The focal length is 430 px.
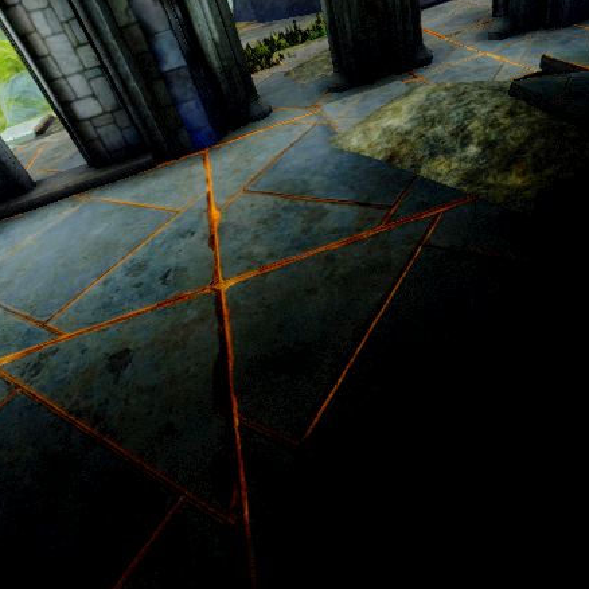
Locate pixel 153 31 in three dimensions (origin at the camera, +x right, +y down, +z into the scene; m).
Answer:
(-1.43, -2.70, 4.51)

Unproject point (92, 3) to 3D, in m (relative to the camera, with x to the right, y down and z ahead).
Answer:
(-1.93, -2.79, 4.25)

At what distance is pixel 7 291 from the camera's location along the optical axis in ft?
13.0

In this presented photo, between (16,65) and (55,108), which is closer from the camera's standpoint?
(55,108)

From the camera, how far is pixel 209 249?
11.7ft

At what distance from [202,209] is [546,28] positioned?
490 centimetres

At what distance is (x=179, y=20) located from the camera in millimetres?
4612

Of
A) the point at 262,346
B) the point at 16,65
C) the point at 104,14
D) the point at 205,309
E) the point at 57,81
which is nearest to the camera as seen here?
the point at 262,346

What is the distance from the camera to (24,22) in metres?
4.34

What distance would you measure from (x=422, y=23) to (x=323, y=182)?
16.0ft

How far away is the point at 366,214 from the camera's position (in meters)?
3.30

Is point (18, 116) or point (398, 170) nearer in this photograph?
point (398, 170)

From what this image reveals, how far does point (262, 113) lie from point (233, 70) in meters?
0.58

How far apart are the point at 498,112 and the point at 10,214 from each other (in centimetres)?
532

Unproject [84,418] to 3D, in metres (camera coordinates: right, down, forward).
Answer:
(-1.21, 0.72, 2.55)

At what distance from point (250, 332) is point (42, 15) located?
4020mm

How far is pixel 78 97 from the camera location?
15.8 ft

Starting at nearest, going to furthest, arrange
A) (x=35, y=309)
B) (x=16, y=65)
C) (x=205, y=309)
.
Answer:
(x=205, y=309), (x=35, y=309), (x=16, y=65)

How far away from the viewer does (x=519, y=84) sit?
10.9 feet

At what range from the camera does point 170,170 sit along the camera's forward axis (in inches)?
200

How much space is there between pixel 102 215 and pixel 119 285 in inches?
57.5

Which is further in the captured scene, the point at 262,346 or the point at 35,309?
the point at 35,309

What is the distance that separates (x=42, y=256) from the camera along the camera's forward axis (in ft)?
14.1
